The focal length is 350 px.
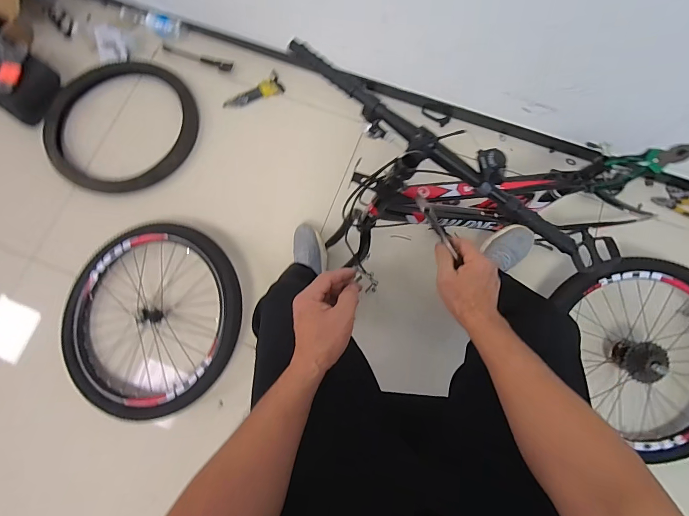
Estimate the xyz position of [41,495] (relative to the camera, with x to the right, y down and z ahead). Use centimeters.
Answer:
(-40.8, 32.0, 47.1)

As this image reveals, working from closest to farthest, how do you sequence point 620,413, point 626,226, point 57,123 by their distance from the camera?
point 620,413, point 626,226, point 57,123

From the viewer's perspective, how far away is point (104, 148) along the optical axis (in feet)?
3.781

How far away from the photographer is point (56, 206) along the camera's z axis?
110.2 centimetres

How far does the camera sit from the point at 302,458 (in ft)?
1.628

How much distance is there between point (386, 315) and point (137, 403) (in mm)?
723

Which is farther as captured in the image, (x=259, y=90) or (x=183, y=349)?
(x=259, y=90)

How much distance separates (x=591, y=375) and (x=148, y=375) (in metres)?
1.231

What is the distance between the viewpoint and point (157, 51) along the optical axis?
4.058ft

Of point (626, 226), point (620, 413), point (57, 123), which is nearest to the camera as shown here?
point (620, 413)

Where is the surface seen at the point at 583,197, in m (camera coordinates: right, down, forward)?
(0.767, -0.195, 1.123)

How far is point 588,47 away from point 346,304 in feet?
3.251

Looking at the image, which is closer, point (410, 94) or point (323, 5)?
point (323, 5)

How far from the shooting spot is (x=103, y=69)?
1216mm

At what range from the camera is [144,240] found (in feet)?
3.390

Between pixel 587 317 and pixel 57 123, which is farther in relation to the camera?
pixel 57 123

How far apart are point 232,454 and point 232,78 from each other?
47.61 inches

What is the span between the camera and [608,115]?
1029 millimetres

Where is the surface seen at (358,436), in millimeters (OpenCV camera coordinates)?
(21, 267, 521)

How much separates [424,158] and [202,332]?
783 mm

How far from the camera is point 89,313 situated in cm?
103.2

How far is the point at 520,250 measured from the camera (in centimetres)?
90.7

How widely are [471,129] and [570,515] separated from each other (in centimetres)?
110.9
